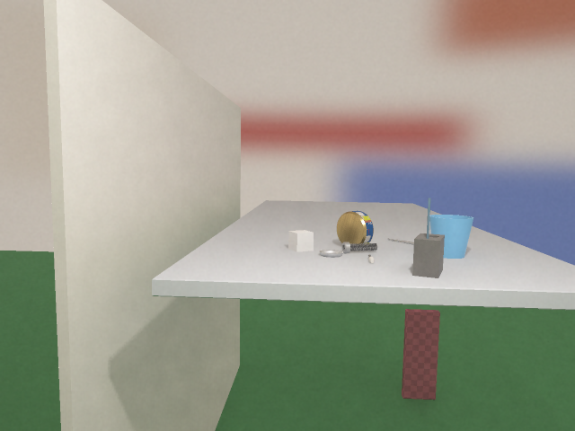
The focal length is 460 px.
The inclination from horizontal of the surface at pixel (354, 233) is 90 deg.
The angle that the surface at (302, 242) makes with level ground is 90 deg.
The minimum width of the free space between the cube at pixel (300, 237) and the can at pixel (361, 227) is 3in.
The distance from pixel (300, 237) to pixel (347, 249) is 4in.
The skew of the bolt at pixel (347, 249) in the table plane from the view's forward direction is 76 deg.
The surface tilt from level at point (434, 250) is 90 deg.
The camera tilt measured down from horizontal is 6 deg.
